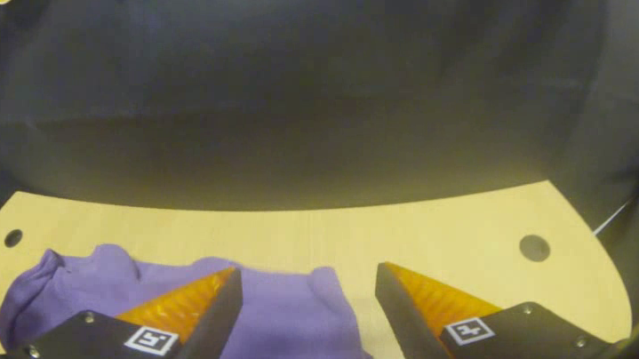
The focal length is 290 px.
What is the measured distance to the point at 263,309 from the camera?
0.265 metres

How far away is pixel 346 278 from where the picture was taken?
0.971ft

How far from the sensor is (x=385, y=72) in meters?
0.260

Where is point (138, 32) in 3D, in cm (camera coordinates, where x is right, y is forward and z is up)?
(-20.0, 22.7, 17.7)

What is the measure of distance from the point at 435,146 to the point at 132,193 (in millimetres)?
440

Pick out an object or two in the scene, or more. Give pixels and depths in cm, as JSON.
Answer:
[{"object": "garment", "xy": [282, 348], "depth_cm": 22.1}]

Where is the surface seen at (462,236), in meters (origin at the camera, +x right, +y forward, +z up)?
(0.182, 0.328, -0.088)

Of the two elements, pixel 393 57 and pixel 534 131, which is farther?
pixel 534 131

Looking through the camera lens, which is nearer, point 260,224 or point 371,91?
point 371,91

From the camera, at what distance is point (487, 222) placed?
341mm

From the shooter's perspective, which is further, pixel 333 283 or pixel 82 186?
pixel 82 186

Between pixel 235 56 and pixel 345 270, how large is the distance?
282mm

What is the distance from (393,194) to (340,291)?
0.534 ft

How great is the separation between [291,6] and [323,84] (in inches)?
3.71

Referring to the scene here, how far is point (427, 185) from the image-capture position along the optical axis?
366mm

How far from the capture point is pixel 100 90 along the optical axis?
272mm

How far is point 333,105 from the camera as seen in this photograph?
28.5cm

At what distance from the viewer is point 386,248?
1.069ft
